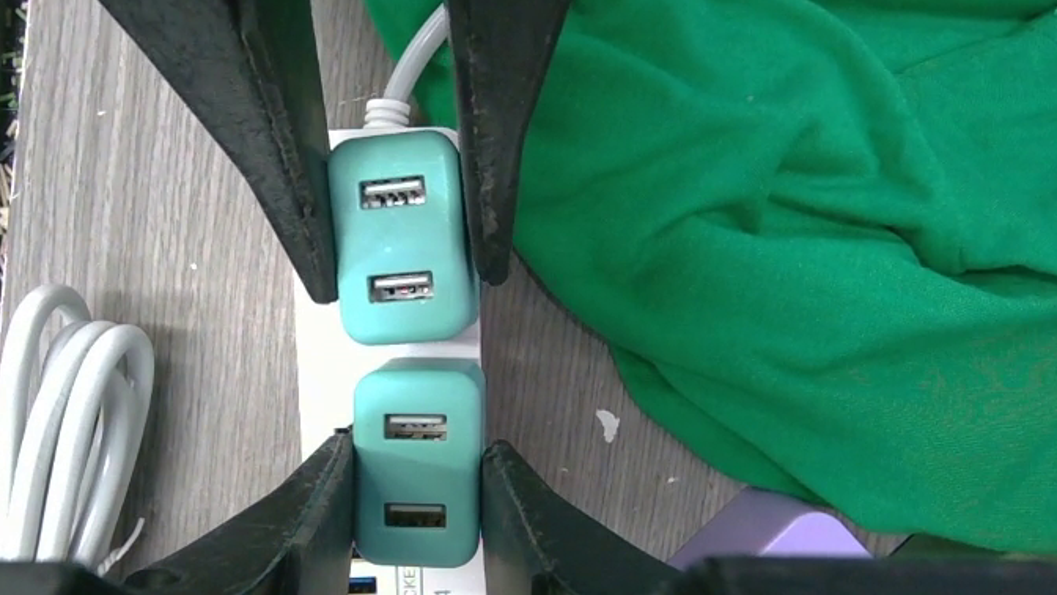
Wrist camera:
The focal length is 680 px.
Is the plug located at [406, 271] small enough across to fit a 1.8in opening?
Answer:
yes
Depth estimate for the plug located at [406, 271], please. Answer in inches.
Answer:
5.0in
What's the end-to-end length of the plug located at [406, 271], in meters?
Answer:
0.039m
